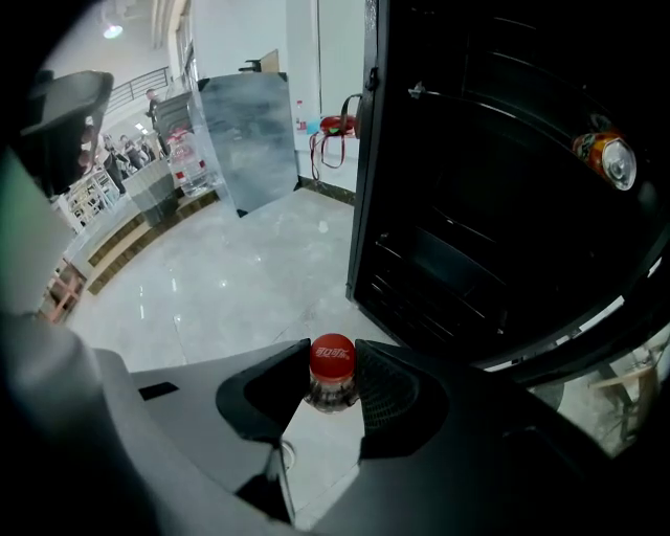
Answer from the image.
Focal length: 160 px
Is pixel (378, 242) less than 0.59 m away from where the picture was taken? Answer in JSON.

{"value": true}

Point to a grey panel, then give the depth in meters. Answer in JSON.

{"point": [245, 136], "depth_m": 0.655}

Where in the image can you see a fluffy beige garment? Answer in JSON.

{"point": null}

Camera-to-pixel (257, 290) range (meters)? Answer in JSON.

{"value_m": 0.564}

